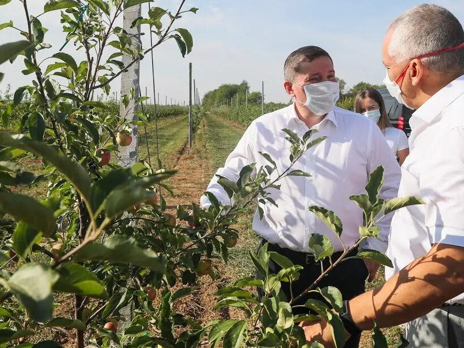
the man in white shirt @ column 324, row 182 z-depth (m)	2.26
